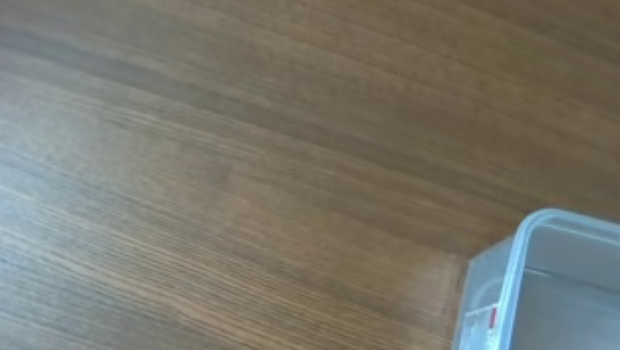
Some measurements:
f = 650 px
Along the viewing direction, how far away is the spot at x=173, y=122 (millimeters)? Just the number.

421

Along the viewing direction, how far away is the spot at x=177, y=104 (millimeters)? Just the number.

424

Along the viewing direction, how far away is the spot at x=126, y=74 (millimeters)? Just the number.

425

Along the viewing direction, how far away is the spot at x=338, y=343 (millimeters)? Just the number.

397

Along the viewing direction, how far away is the spot at x=106, y=174 (millimeters)? Just the number.

405

Along the viewing direction, how far away is the spot at x=581, y=309 (millimeters)? Just the number.

424

